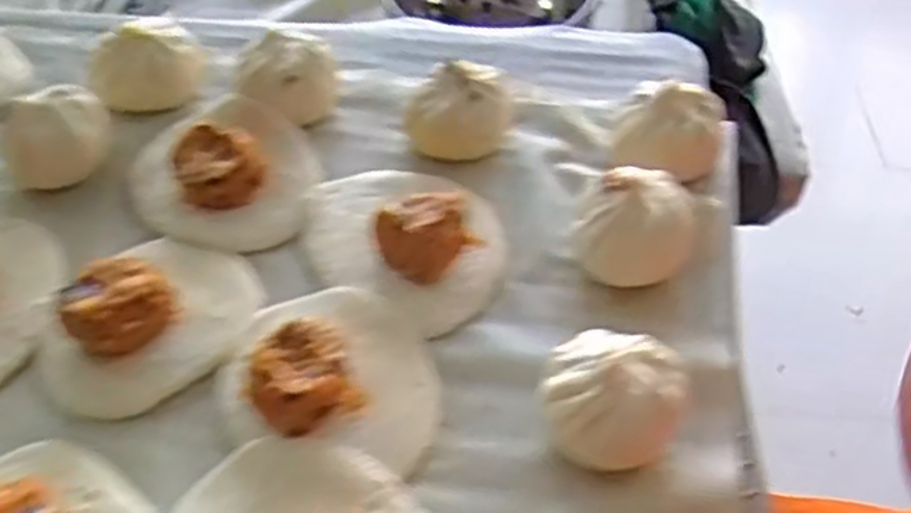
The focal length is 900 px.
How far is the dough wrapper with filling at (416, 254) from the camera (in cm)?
42.6
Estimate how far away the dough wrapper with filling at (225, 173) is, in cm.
45.4
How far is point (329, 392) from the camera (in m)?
0.356
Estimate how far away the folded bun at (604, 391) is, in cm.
35.0
